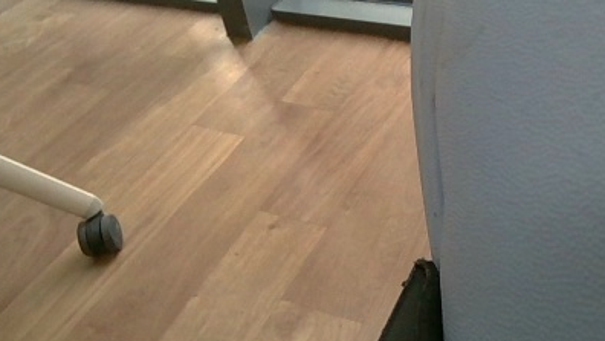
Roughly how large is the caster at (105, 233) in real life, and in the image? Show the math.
Physical size ≈ 5.7 cm
Edges: (78, 238), (121, 231)
Size in the image = √((121 - 78)² + (238 - 231)²) = 44 px
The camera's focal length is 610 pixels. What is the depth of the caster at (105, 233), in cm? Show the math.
Distance = focal length · physical size / size in the image = 610 · 5.7 / 44 = 79.0 cm
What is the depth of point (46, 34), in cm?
141.3
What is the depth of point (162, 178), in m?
0.954
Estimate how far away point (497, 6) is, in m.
0.074
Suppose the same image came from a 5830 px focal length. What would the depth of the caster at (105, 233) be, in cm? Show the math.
Distance = focal length · physical size / size in the image = 5830 · 5.7 / 44 = 755.2 cm
